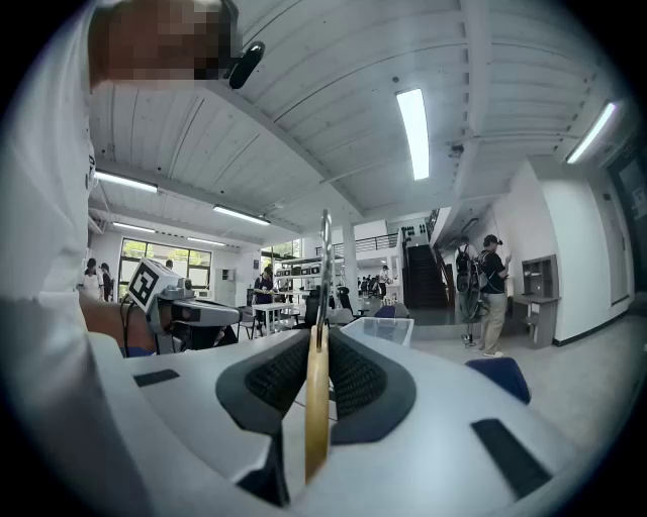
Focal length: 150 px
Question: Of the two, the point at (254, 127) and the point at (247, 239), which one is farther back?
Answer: the point at (247, 239)

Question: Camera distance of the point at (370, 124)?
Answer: 1.32 metres

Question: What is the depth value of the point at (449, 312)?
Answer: 3.20 metres

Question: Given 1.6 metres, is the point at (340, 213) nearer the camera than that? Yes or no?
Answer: no

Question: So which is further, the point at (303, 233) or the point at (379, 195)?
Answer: the point at (303, 233)

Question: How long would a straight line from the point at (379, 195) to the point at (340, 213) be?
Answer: 1.08 metres

